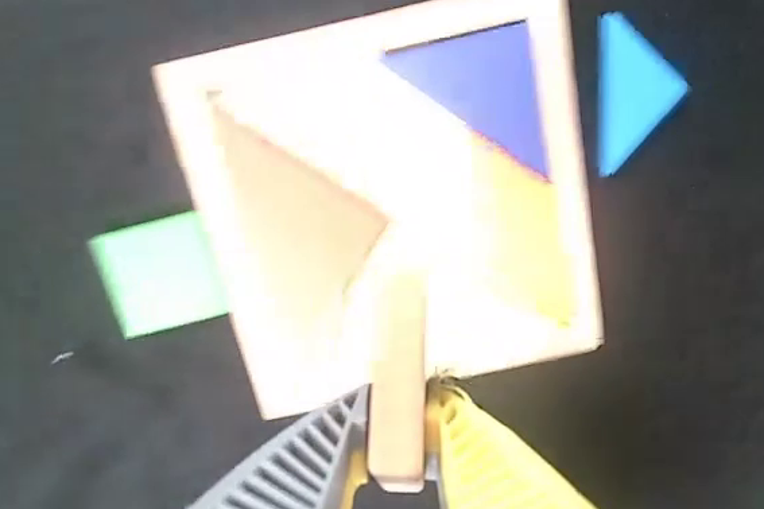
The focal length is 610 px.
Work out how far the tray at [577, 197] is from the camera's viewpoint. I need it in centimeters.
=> about 19.9 centimeters
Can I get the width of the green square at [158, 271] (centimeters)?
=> about 3.9 centimeters
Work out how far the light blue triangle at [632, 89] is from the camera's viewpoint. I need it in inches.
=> about 7.4 inches
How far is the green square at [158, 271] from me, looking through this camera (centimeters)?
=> about 20.7 centimeters
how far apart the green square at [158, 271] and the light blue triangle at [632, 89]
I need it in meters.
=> about 0.163 meters
